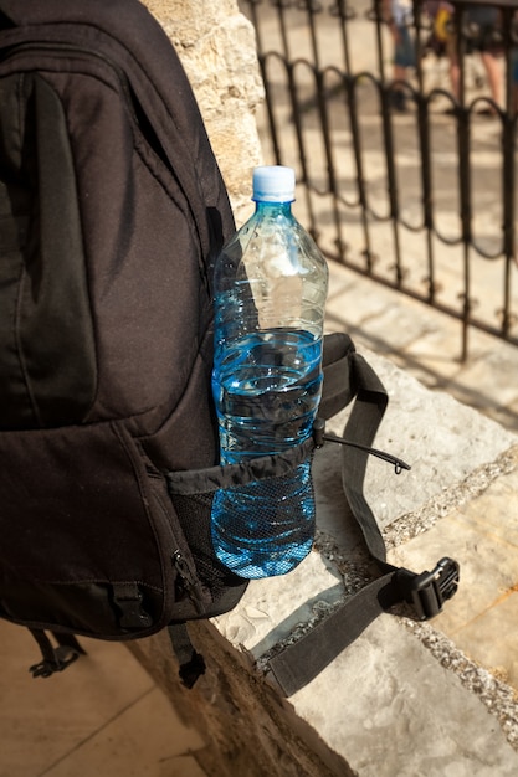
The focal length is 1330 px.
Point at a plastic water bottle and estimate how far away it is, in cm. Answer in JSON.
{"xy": [267, 379], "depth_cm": 109.9}
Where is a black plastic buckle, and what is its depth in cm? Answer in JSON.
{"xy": [434, 588], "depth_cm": 96.5}
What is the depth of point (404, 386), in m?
1.244
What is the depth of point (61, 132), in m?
0.904
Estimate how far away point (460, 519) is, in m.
1.075
